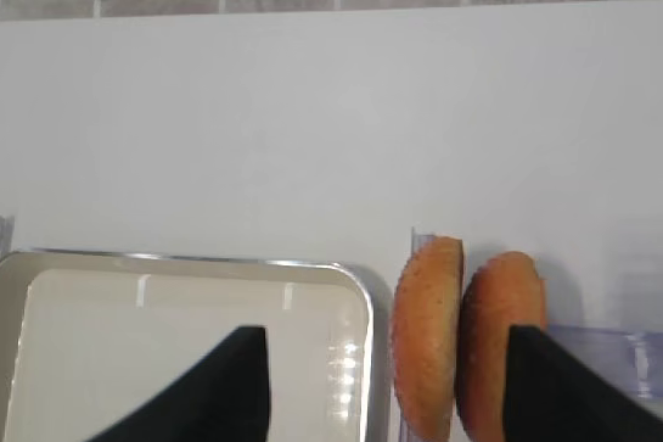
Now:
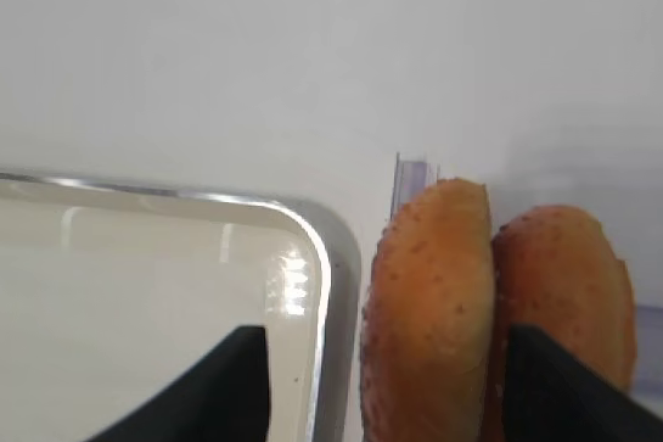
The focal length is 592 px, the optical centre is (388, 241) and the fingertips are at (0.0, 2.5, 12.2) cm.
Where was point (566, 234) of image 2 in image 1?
[509, 265]
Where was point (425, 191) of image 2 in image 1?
[424, 244]
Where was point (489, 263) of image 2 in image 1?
[458, 278]
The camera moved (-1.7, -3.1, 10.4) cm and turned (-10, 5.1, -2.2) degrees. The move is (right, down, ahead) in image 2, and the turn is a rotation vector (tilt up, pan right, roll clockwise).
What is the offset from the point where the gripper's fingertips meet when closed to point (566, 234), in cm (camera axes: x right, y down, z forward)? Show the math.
Match in image 1: (509, 265)
Lens distortion: small
Corrected for the turn = (509, 265) rotated by (10, -5.1, 2.2) degrees = (457, 165)
Shift in x = 457 − 566 = -109 px
Pixels from centre = 457 − 388 = 69 px
Depth = (focal length × move right − pixels from centre × move ahead) / shift = (592 × (-1.7) − 69 × 10.4) / (-109) = (-1006.4 − 717.6) / (-109) = -1724 / (-109) = 15.8 cm
Right of the camera = (x − centre x) × depth / focal length = (566 − 388) × 15.8 / 592 = 4.8 cm
Down from the camera = (y − centre y) × depth / focal length = (234 − 241) × 15.8 / 592 = -0.2 cm
From the fingertips = (right, down, depth) − fingertips = (4.8, -0.2, 15.8) − (0.0, 2.5, 12.2) = (4.8, -2.7, 3.6) cm
Between the fingers? no
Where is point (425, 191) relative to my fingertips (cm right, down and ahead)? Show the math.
Match in image 1: (424, 244)
Lens distortion: small
Corrected for the turn = (424, 244) rotated by (10, -5.1, 2.2) degrees = (373, 140)
Shift in x = 373 − 425 = -52 px
Pixels from centre = 373 − 388 = -15 px
Depth = (focal length × move right − pixels from centre × move ahead) / shift = (592 × (-1.7) − (-15) × 10.4) / (-52) = (-1006.4 − (-156)) / (-52) = -850.4 / (-52) = 16.4 cm
Right of the camera = (x − centre x) × depth / focal length = (425 − 388) × 16.4 / 592 = 1.0 cm
Down from the camera = (y − centre y) × depth / focal length = (191 − 241) × 16.4 / 592 = -1.4 cm
From the fingertips = (right, down, depth) − fingertips = (1.0, -1.4, 16.4) − (0.0, 2.5, 12.2) = (1.0, -3.9, 4.2) cm
Between the fingers? no
